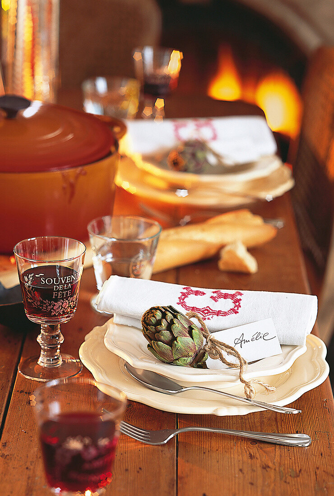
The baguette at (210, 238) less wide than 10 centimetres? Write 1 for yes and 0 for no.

1

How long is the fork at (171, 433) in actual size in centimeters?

roughly 19.0 centimetres

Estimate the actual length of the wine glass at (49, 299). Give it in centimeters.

roughly 15.7 centimetres

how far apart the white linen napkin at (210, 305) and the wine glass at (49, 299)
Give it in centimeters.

roughly 18.3 centimetres

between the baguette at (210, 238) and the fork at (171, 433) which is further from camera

the baguette

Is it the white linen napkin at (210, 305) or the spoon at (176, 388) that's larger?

the white linen napkin

